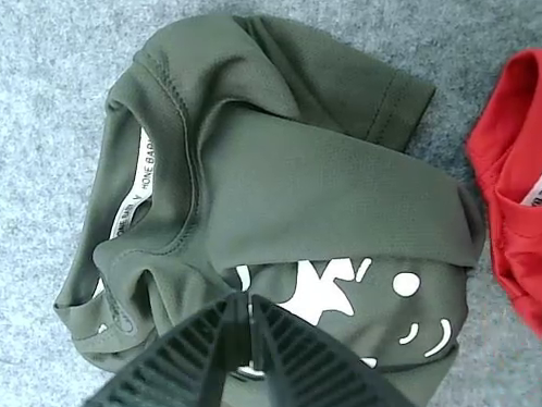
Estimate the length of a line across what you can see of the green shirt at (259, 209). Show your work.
True span ≈ 15.8 cm
Edges: (97, 171), (477, 261)
Span in the image = √((477 − 97)² + (261 − 171)²) = 391 px
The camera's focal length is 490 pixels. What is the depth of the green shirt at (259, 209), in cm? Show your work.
Depth = focal length × true span / span in the image = 490 × 15.8 / 391 = 19.8 cm
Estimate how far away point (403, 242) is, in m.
0.183
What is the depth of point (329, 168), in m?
0.193
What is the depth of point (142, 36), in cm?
23.0
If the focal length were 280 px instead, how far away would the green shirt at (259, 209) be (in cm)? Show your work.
Depth = focal length × true span / span in the image = 280 × 15.8 / 391 = 11.3 cm
